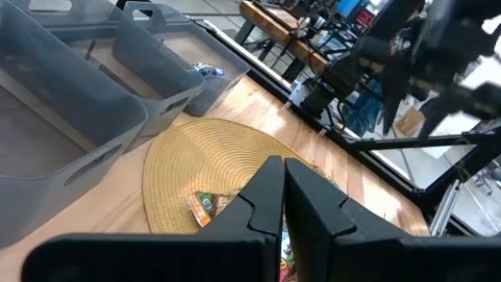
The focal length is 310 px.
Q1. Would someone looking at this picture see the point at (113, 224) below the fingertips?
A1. yes

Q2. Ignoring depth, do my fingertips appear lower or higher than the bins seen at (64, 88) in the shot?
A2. lower

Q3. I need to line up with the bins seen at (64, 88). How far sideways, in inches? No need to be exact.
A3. left by 8

